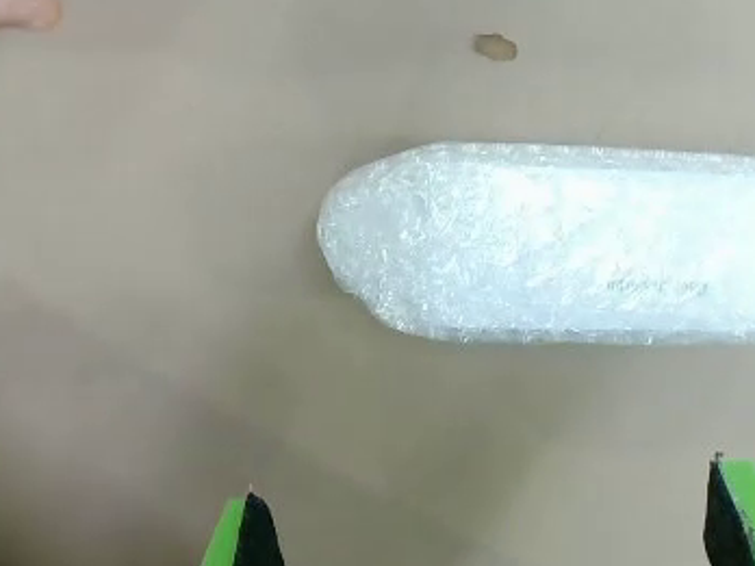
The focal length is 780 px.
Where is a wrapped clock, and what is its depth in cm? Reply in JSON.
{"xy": [606, 246], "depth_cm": 21.4}
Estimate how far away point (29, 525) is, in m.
0.302
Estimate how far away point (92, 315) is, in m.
0.289
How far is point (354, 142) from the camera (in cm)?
28.3
